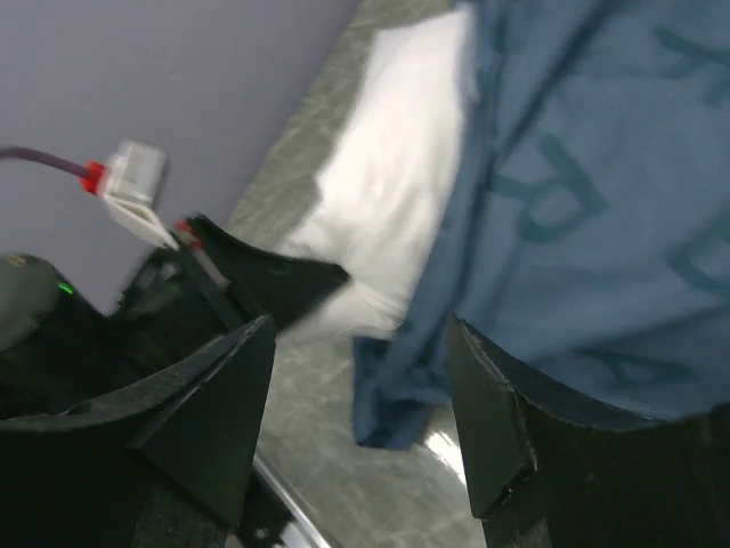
[request] Give me the depth of point column 278, row 363. I need it in inches. Leave out the unit.
[reply] 22.9
[request] Measure how much further back point column 355, row 525 is relative to point column 248, row 316. I need it in inches. Leave out the unit.
[reply] 7.1
[request] Distance of point column 355, row 525 relative to point column 278, row 363 in inches? Leave out the unit.
[reply] 8.4
[request] What's the distance to point column 168, row 491 from the camera position in inches? Leave out the unit.
[reply] 2.9
